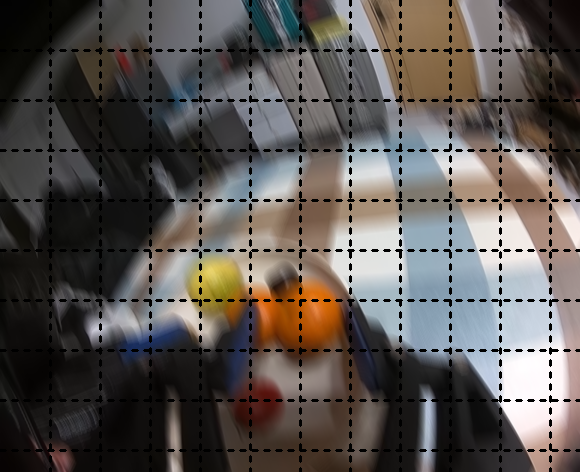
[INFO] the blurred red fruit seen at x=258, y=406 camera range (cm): 11.5
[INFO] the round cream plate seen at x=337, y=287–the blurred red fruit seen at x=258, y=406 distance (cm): 9.7
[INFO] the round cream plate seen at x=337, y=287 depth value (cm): 15.0
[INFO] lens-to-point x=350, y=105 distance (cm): 148.3
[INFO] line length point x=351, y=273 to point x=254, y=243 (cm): 12.5
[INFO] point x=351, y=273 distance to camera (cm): 18.3
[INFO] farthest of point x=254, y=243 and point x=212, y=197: point x=212, y=197
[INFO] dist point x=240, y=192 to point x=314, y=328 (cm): 31.4
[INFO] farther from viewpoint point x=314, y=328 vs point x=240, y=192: point x=240, y=192
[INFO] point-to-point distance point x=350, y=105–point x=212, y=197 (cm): 161.2
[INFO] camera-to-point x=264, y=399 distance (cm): 12.0
